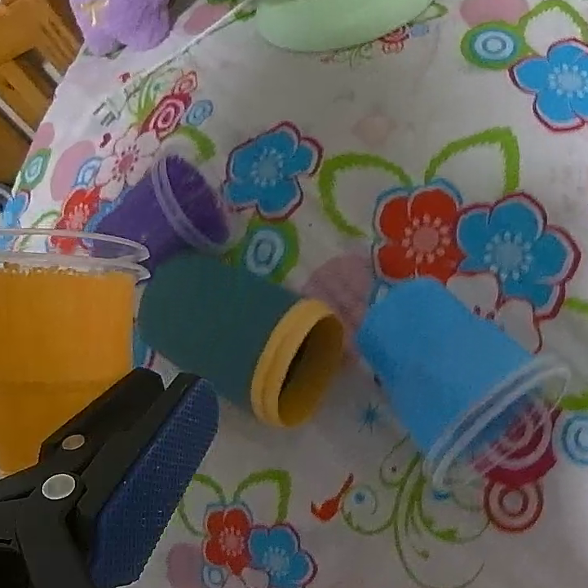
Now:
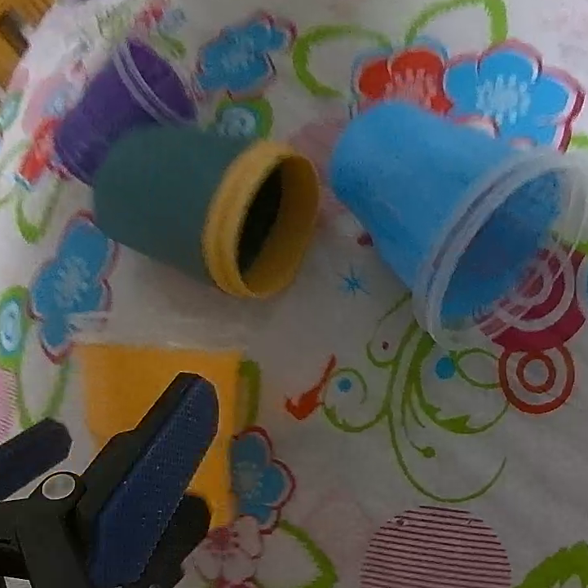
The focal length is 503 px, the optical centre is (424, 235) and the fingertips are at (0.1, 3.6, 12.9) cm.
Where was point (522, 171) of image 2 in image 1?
[526, 381]
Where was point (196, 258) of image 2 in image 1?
[242, 401]
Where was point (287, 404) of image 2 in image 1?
[312, 507]
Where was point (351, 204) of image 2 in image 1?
[374, 361]
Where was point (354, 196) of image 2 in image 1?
[379, 361]
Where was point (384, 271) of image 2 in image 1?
[396, 408]
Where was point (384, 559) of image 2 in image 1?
out of view
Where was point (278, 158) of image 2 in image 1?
[315, 320]
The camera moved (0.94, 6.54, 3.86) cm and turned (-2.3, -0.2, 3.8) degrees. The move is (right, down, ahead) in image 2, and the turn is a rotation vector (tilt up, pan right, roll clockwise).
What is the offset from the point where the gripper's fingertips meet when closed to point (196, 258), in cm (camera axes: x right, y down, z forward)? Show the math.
In image 1: (242, 401)
Lens distortion: too large to triangulate
Estimated depth ≈ 18.4 cm
Right of the camera ≈ -9.0 cm
Down from the camera ≈ 0.9 cm
From the fingertips = (right, down, depth) − fingertips = (-9.0, 0.9, 18.4) − (0.1, 3.6, 12.9) = (-9.1, -2.7, 5.5) cm
Is that point where the fingertips would close? no
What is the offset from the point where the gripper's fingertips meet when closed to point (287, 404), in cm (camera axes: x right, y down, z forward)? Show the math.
In image 1: (312, 507)
Lens distortion: too large to triangulate
Estimated depth ≈ 19.9 cm
Right of the camera ≈ -5.8 cm
Down from the camera ≈ 7.1 cm
From the fingertips = (right, down, depth) − fingertips = (-5.8, 7.1, 19.9) − (0.1, 3.6, 12.9) = (-5.9, 3.5, 7.0) cm
Is that point where the fingertips would close? no
